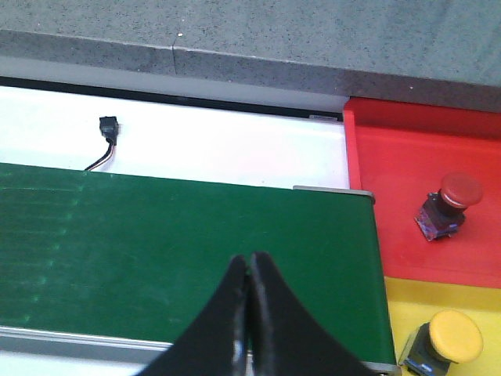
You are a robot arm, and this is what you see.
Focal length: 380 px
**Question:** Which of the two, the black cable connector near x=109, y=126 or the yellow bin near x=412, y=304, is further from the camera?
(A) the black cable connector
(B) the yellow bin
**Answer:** A

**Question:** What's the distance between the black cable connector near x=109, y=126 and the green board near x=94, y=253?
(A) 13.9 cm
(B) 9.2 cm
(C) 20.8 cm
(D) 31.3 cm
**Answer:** C

